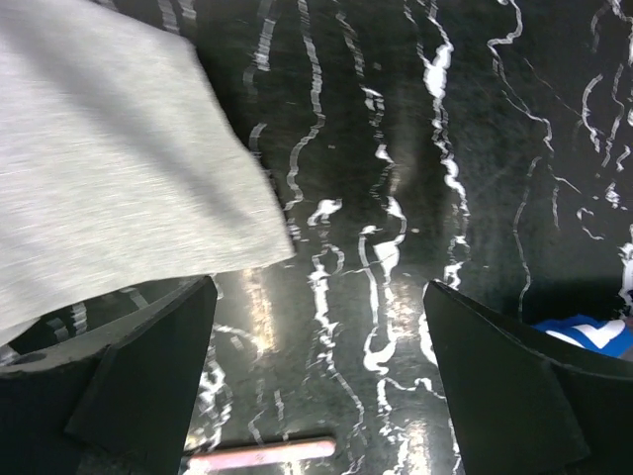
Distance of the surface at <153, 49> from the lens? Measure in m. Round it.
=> 0.23
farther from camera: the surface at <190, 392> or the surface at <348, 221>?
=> surface at <348, 221>
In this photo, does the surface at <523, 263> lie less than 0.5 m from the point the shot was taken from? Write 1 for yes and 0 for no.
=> 1
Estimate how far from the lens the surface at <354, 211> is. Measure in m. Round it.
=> 0.24
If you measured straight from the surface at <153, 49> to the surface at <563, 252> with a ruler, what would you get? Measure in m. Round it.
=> 0.28
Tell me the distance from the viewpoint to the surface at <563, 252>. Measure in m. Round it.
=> 0.23
